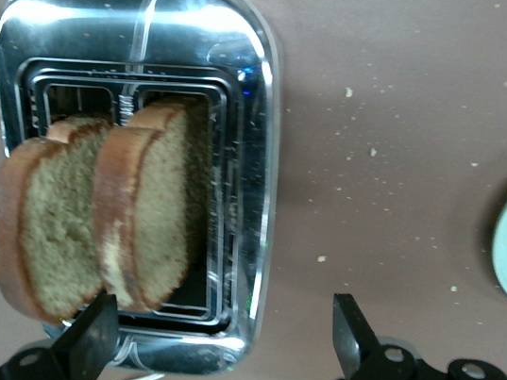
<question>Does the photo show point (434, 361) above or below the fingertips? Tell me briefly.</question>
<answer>Point (434, 361) appears below the fingertips in the photo.</answer>
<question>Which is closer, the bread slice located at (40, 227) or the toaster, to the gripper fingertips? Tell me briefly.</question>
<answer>Should be the bread slice.</answer>
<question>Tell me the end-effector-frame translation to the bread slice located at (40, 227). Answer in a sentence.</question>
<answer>The gripper should go 3.5 inches to the left, 1.2 inches up and 0.4 inches forward.</answer>
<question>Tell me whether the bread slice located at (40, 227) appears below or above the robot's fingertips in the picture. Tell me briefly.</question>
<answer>The bread slice located at (40, 227) appears above the robot's fingertips in the picture.</answer>
